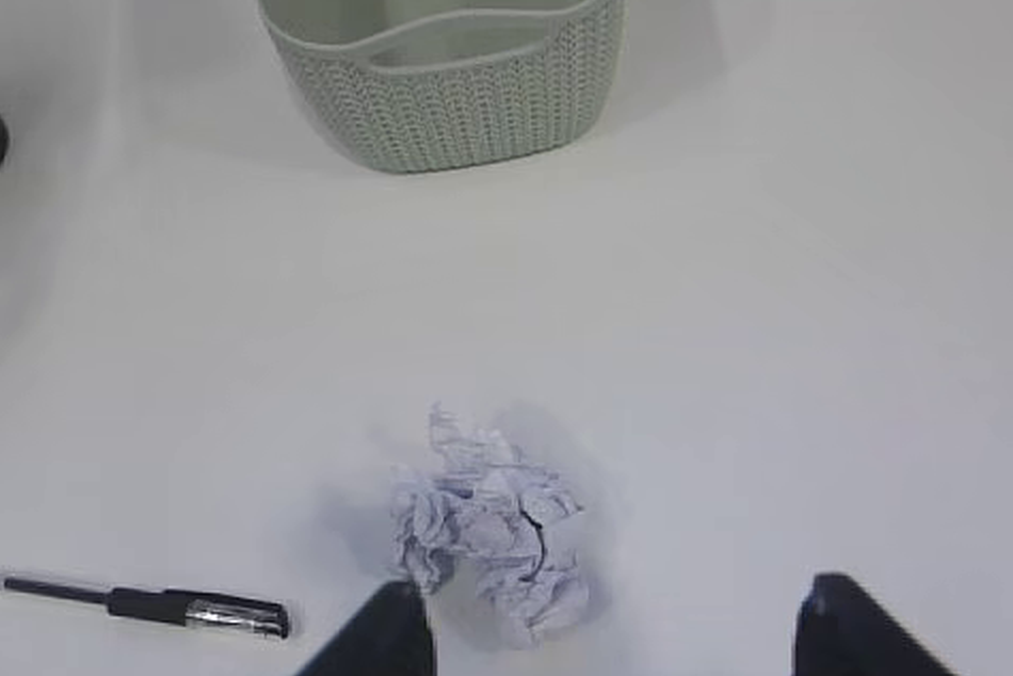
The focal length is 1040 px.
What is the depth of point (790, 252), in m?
0.459
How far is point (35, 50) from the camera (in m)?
0.532
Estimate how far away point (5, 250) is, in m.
0.474
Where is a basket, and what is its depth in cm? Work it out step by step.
Location: (453, 43)
Edges: (278, 44), (619, 44)
Span in the image = 619 - 278 = 341 px
Physical span ≈ 13.7 cm
Depth = focal length * physical span / span in the image = 1040 * 13.7 / 341 = 41.8 cm
